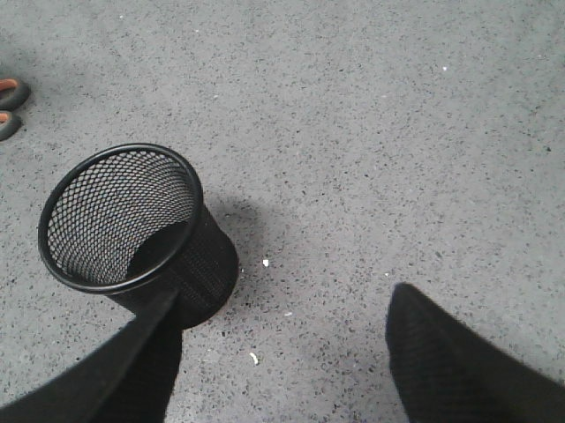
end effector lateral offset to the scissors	left by 0.25 metres
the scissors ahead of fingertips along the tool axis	0.31 metres
